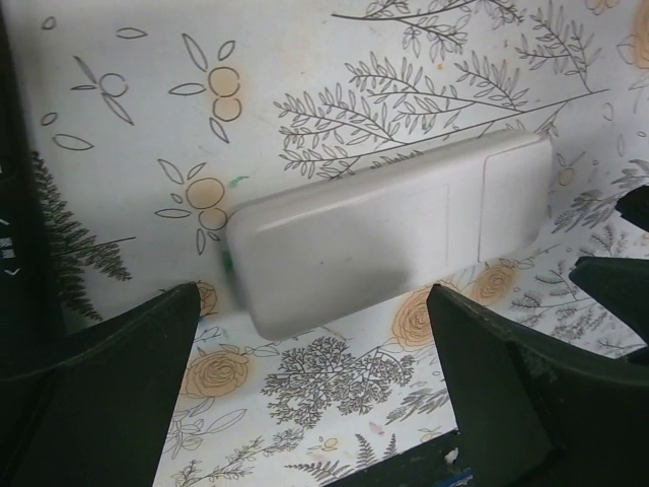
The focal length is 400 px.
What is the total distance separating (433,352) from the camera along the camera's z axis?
8.63 inches

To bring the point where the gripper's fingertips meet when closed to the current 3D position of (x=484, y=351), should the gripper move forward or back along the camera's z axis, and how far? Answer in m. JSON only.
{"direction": "back", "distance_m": 0.047}

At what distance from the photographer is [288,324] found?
15.0cm

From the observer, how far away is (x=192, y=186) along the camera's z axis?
0.133 meters

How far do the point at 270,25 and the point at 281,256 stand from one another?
2.85 inches

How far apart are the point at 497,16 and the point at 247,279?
0.132 metres

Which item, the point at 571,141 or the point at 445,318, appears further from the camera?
the point at 571,141

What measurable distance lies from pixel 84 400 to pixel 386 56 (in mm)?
133

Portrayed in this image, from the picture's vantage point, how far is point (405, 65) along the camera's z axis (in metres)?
0.141

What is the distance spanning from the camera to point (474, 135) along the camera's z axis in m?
0.165

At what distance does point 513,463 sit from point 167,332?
0.100 metres

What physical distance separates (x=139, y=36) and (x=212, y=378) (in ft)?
0.434

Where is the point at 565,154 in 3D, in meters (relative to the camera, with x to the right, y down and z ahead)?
(0.119, -0.044, 0.188)

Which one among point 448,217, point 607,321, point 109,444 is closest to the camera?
point 109,444

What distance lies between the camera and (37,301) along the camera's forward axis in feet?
0.389

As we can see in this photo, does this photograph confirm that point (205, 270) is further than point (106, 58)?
Yes

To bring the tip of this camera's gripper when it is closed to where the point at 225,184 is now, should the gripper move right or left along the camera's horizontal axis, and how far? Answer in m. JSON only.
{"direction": "left", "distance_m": 0.030}

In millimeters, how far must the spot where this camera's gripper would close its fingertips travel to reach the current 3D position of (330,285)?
8

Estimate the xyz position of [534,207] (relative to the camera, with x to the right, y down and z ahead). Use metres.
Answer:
(0.095, -0.017, 0.172)

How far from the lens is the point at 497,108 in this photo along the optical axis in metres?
0.163

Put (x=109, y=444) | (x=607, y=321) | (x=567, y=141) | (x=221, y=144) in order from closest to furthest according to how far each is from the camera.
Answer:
(x=109, y=444) → (x=221, y=144) → (x=567, y=141) → (x=607, y=321)

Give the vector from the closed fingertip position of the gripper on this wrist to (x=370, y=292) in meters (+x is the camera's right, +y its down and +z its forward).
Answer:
(0.023, 0.000, 0.010)

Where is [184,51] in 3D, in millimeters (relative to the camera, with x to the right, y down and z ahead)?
(-39, -57, 115)

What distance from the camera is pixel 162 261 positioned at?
5.56 inches

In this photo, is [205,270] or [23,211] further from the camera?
[205,270]

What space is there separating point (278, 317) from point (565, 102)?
155 mm

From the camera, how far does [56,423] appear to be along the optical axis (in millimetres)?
70
